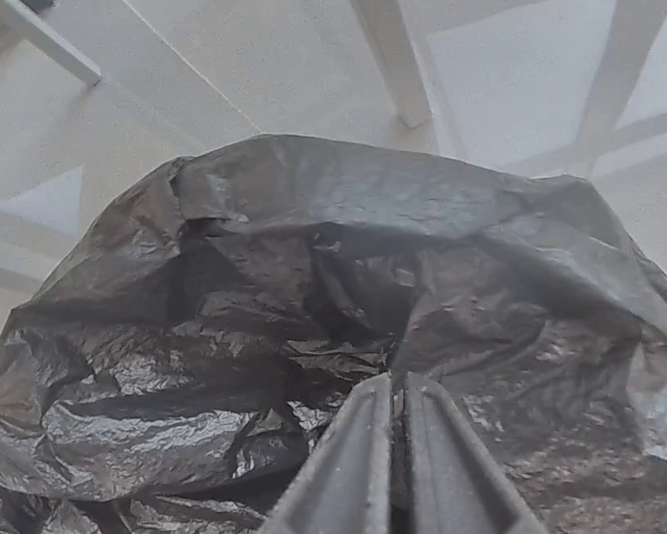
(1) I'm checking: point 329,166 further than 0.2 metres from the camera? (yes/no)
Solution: no
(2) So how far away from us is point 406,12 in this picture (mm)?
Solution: 389 millimetres
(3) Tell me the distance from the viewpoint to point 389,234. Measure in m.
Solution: 0.086 metres
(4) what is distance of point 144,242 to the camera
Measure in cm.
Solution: 10.6 centimetres
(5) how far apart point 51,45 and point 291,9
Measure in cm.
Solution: 33.5 centimetres
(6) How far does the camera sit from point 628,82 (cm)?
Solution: 29.5 centimetres
